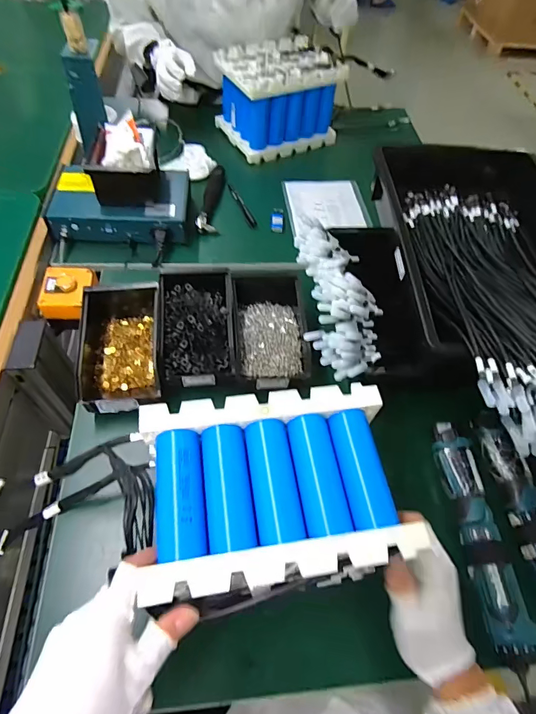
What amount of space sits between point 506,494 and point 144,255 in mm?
670

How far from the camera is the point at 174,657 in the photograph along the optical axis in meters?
0.405

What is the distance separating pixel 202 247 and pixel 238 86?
0.356 metres

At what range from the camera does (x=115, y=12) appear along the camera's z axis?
0.906 m

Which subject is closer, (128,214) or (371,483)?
(371,483)

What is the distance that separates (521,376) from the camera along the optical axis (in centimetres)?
41.3

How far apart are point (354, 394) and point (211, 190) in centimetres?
60.6

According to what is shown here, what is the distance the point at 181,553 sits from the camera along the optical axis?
1.080 ft

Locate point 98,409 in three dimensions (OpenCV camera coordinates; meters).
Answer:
(-0.220, 0.068, 0.529)

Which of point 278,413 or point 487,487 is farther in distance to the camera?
point 487,487

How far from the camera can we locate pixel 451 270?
578 mm

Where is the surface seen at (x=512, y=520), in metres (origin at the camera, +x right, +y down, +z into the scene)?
(0.299, 0.199, 0.499)

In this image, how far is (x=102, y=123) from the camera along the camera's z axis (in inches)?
29.41

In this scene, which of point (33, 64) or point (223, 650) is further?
point (33, 64)

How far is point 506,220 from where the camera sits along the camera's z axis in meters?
0.694

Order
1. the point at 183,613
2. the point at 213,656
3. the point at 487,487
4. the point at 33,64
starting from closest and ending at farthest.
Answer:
the point at 183,613 < the point at 213,656 < the point at 487,487 < the point at 33,64

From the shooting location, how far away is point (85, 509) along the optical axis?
1.641 feet

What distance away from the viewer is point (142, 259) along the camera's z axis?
0.739 m

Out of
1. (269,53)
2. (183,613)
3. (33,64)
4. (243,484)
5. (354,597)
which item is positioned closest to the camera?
(183,613)

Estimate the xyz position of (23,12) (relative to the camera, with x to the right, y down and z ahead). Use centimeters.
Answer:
(-88.9, -125.4, 148.8)

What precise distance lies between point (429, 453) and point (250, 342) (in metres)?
0.290

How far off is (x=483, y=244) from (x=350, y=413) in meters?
0.408

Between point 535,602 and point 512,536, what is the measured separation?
69 mm
